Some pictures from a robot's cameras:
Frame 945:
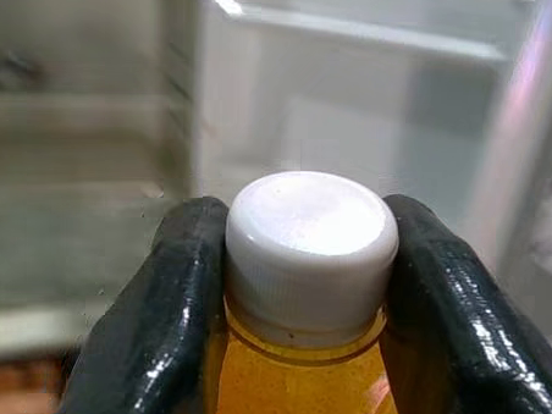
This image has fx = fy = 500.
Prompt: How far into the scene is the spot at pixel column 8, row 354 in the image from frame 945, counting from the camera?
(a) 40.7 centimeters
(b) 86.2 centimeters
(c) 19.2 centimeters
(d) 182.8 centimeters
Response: (b)

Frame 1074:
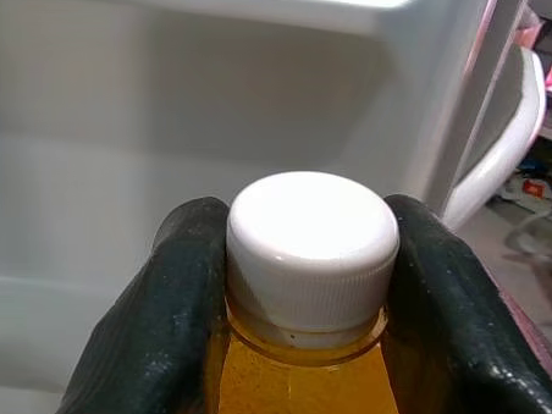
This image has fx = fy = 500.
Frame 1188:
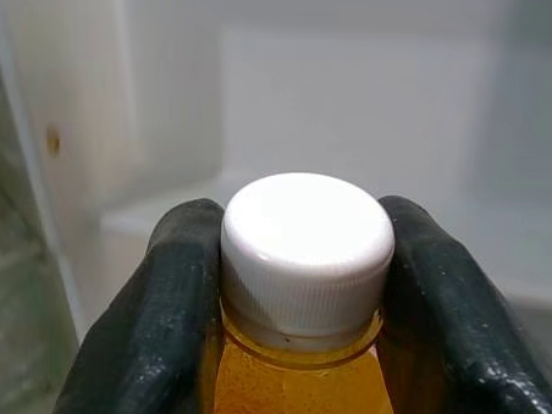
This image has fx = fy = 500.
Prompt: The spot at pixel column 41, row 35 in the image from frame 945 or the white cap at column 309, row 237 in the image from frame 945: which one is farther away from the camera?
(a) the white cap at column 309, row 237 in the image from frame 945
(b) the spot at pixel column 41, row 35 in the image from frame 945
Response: (b)

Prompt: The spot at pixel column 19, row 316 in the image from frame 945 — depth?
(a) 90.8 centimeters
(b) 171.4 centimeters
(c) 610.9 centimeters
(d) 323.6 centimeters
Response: (a)

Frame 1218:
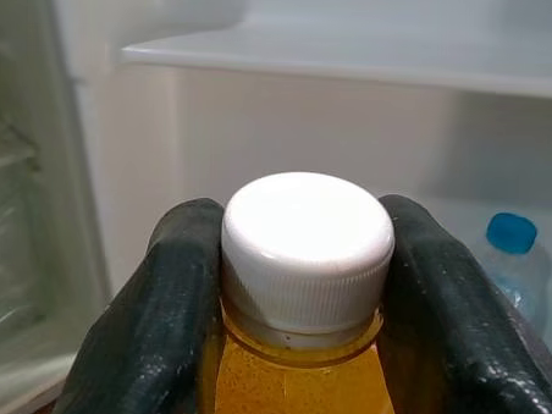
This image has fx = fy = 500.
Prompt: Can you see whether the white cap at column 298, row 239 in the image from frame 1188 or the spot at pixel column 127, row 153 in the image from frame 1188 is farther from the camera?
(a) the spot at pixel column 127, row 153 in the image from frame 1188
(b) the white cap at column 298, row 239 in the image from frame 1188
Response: (a)

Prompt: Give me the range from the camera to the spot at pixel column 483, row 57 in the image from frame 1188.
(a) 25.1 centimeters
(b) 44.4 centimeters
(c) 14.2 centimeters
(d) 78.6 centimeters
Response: (a)

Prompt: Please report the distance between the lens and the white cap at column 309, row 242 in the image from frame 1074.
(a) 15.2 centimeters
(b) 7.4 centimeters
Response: (b)

